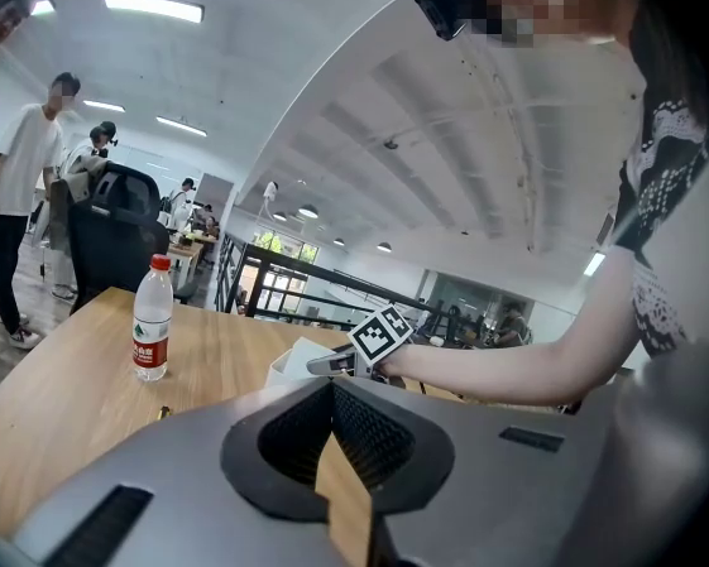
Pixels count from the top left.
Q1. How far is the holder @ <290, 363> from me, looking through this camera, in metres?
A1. 0.376 metres

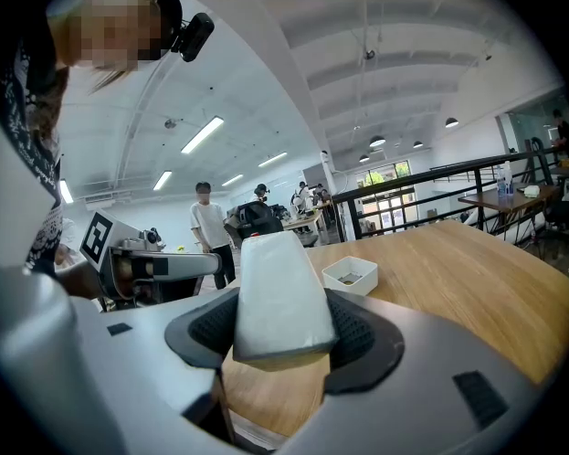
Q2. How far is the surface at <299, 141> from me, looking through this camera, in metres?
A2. 4.792 metres

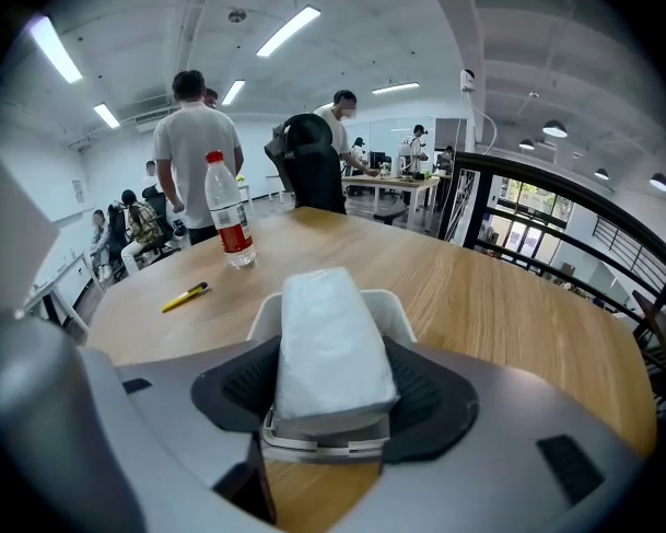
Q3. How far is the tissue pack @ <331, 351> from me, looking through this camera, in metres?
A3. 0.075 metres

